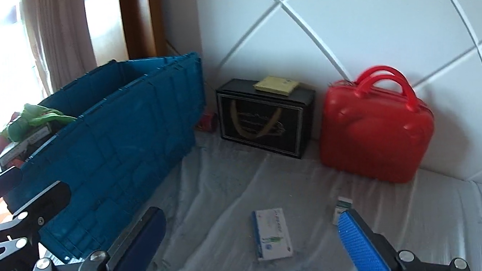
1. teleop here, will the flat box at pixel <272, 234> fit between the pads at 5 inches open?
Yes.
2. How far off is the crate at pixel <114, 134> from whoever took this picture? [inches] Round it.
13
